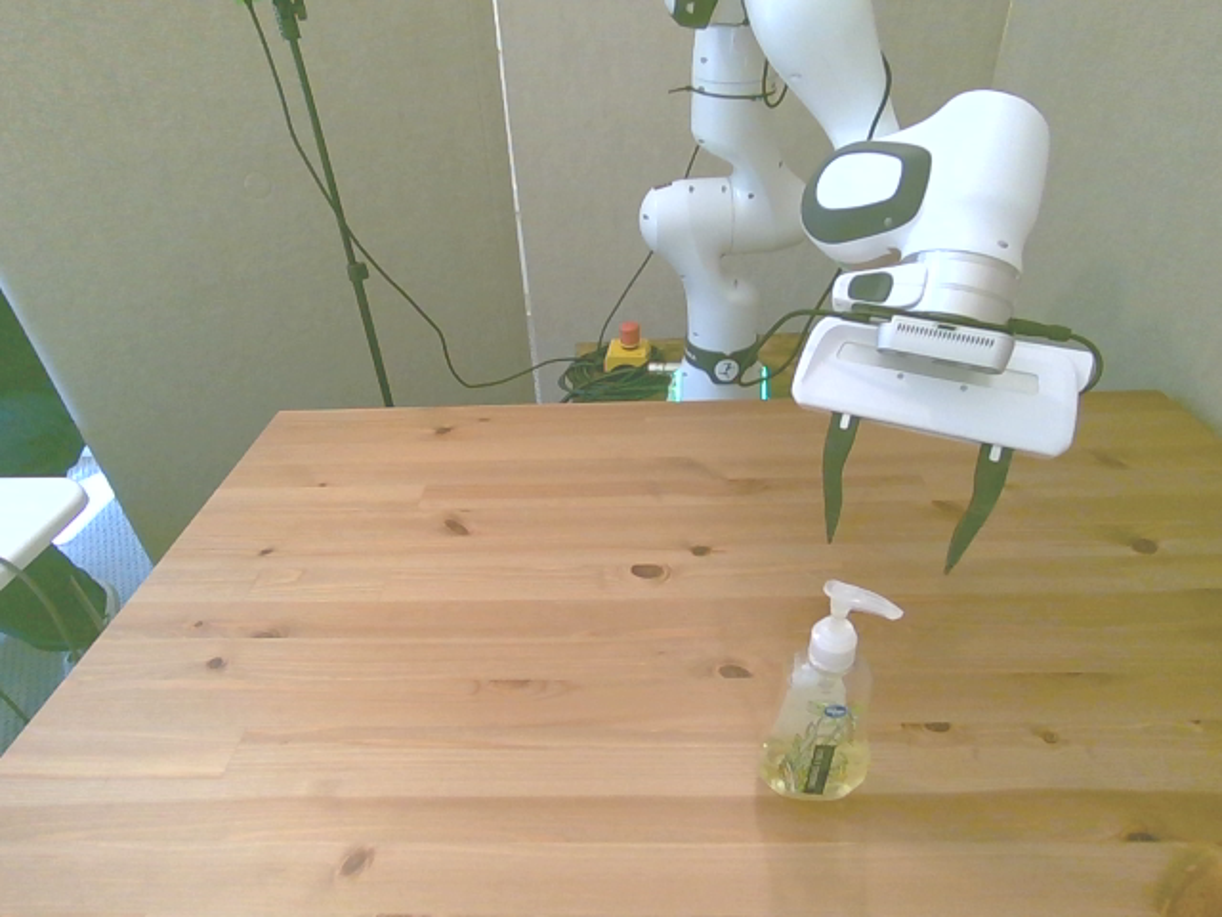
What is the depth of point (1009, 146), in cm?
52.1
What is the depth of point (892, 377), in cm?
55.5
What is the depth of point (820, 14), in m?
0.65
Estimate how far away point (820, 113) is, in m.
0.72
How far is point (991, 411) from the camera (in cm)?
52.9
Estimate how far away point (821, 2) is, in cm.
64.5
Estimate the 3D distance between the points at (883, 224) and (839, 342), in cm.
9.2
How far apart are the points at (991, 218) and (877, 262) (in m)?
0.10
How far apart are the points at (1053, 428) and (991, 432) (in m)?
0.04
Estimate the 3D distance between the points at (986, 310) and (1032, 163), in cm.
10.8
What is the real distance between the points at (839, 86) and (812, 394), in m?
0.33
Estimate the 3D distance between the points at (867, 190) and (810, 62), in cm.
20.1
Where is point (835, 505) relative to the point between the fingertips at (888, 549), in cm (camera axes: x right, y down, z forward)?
-3.8, -3.2, 0.6
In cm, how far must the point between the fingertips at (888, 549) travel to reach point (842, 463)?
7.2
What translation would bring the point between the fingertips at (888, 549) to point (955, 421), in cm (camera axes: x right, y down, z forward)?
3.9, -9.5, -2.4
